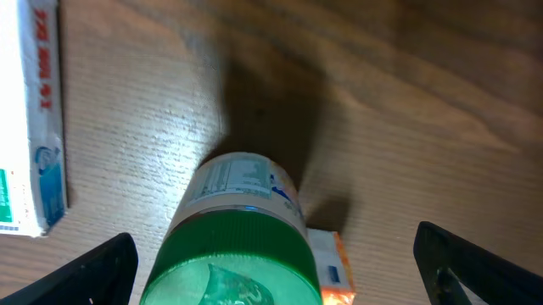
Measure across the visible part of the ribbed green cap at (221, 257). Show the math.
Actual span ≈ 5.6 cm
Edges: (157, 257), (313, 257)
Span in pixels = 313 − 157 = 156 px
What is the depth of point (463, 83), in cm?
15.2
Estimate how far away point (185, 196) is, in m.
0.133
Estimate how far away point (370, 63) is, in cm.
14.6
